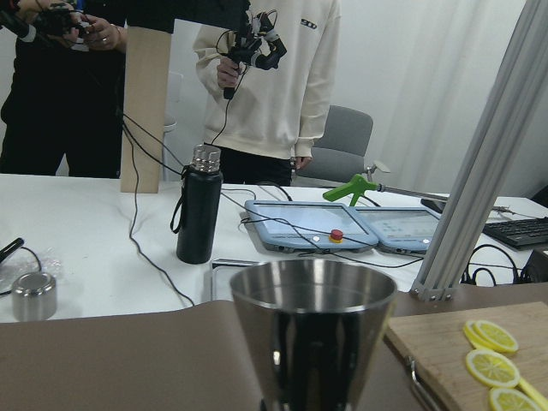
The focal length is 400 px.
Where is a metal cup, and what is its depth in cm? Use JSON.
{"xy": [312, 316], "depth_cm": 18.5}
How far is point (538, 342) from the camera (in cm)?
55.3
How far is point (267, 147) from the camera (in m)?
1.423
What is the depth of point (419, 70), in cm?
266.7
